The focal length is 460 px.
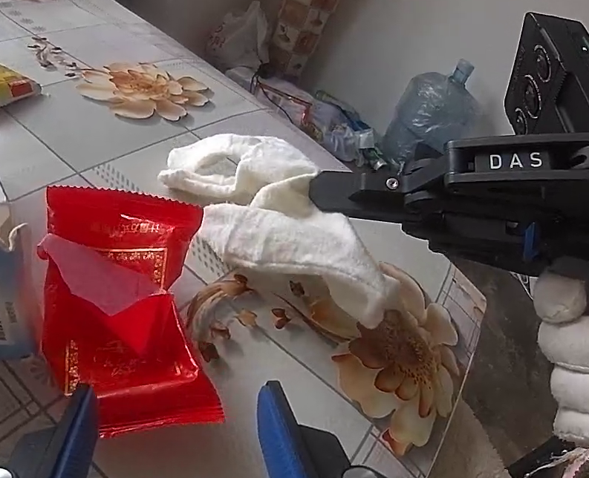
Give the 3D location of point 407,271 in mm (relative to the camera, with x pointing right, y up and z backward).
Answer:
(75, -20, -296)

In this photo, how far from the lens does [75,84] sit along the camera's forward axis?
30.0 centimetres

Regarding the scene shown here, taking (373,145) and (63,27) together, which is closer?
(63,27)

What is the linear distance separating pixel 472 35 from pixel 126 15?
139.5 cm

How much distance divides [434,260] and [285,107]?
1.188 m

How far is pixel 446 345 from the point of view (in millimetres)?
262

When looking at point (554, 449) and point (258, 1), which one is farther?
point (258, 1)

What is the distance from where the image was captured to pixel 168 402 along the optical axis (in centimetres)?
13.9

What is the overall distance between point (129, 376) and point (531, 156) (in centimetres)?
16.4

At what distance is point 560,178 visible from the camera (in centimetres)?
13.8

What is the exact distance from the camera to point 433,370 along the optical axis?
23.9cm

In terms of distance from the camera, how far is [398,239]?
320 mm

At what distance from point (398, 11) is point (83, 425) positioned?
176.0 centimetres

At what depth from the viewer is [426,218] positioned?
211 mm

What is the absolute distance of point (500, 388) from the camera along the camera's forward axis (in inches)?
41.45

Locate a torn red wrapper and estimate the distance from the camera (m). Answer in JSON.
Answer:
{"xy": [120, 316], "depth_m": 0.152}

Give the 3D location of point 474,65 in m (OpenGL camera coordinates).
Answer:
(0.690, 0.631, -1.504)

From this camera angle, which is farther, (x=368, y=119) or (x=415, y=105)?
(x=368, y=119)

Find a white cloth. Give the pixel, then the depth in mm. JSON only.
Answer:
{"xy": [288, 240], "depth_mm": 195}
